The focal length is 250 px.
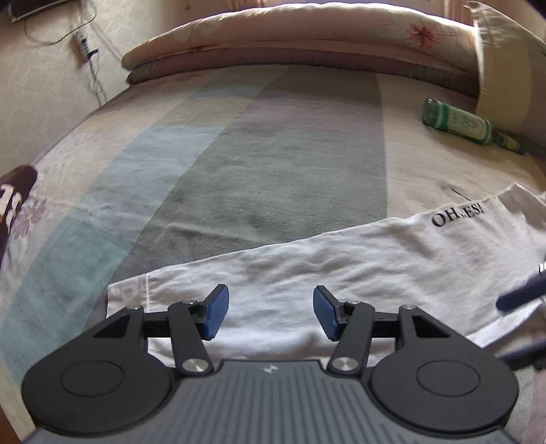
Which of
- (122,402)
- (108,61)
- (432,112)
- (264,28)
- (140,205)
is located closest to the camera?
(122,402)

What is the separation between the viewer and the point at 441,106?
0.309 meters

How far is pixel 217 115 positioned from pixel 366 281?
1.227ft

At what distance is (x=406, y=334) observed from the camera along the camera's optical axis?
73mm

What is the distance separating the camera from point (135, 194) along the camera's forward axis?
0.290 m

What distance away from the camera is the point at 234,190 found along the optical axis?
0.886 feet

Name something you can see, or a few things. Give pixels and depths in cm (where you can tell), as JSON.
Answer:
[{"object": "white shirt", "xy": [341, 273], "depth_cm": 19.0}, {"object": "pillow", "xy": [505, 68]}, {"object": "green bottle", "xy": [461, 123], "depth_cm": 30.4}, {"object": "rolled quilt", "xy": [307, 38], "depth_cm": 53.4}]

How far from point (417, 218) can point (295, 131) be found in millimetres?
208

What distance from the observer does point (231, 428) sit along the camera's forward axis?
0.039m

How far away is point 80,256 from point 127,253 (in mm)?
76

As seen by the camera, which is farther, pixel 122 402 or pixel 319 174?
pixel 319 174

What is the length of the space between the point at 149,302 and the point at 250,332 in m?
0.089

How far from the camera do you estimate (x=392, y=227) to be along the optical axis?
21.3 centimetres

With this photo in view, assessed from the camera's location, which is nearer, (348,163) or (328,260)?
(328,260)

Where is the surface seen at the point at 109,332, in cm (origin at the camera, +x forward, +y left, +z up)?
(7.3, 5.9, -3.7)

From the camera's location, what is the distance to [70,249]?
241mm

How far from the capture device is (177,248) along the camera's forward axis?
22.7cm

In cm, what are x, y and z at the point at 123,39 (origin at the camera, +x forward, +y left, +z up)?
(109.0, 96.2, 124.7)
